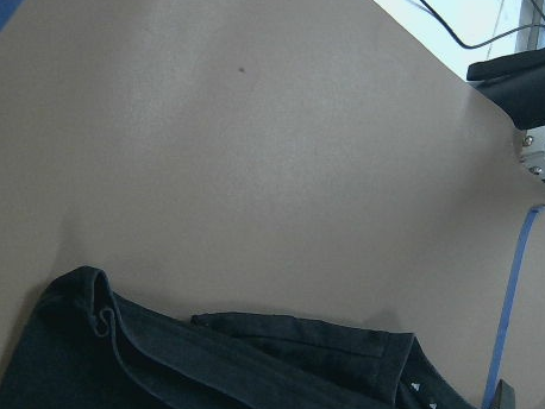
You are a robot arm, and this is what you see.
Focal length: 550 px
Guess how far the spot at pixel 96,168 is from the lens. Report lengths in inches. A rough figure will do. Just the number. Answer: 11
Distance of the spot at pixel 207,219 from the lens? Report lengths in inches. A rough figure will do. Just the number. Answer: 12
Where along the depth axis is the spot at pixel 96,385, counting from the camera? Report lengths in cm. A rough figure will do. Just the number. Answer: 27
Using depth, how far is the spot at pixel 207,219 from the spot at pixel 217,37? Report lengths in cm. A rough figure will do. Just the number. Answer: 11
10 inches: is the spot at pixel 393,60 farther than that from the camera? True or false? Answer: True
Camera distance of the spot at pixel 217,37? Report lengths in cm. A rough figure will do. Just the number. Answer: 33
